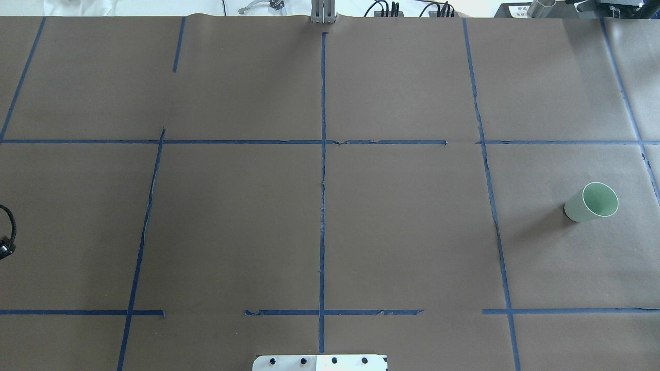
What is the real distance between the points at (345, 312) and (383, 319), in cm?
8.1
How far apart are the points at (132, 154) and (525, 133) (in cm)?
97.8
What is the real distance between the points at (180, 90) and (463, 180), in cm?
75.5
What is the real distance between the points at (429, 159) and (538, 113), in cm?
32.1
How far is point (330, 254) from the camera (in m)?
0.799
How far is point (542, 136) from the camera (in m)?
0.904
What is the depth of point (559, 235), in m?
0.821
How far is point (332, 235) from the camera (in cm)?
81.5
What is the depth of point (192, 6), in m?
1.191
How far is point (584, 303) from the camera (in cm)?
76.7
